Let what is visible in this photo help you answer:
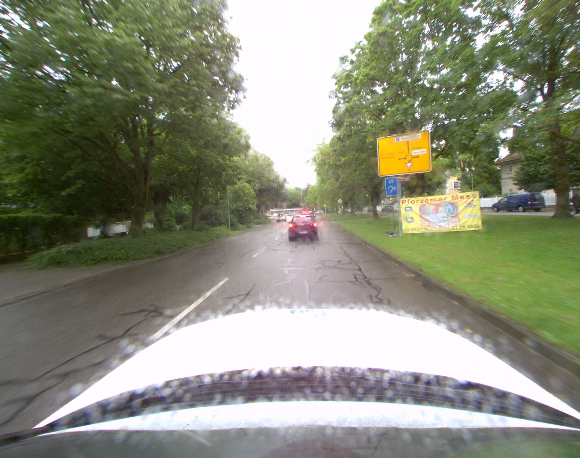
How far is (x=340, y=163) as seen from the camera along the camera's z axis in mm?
20084

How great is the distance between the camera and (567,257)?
5176mm

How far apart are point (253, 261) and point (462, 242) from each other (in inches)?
270

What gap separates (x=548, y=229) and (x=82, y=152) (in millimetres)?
19151

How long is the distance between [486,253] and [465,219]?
19.1 ft

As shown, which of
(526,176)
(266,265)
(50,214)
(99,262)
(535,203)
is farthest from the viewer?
(526,176)

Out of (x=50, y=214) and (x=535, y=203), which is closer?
(x=50, y=214)

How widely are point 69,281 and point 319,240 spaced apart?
33.8 ft

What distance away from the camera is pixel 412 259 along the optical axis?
666 centimetres

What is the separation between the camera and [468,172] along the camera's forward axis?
116ft

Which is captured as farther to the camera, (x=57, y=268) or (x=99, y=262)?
(x=99, y=262)

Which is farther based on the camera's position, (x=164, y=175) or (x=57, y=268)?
(x=164, y=175)

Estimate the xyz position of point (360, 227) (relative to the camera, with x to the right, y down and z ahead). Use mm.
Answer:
(5837, -101, 20291)

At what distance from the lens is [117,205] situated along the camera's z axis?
1535 centimetres

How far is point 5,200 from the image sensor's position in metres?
13.7

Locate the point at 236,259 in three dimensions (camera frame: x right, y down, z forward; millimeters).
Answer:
(-1807, 1027, 8694)

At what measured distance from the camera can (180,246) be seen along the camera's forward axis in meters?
13.6

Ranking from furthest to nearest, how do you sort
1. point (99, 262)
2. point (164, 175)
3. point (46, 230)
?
point (164, 175) → point (46, 230) → point (99, 262)

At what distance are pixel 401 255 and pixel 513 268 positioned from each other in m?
2.84

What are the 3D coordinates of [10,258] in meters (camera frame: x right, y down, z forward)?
(-10.74, 1.09, 10.45)

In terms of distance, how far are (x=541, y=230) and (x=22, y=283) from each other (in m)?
16.8

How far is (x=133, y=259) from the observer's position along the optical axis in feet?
34.8

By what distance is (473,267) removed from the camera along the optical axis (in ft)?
17.3
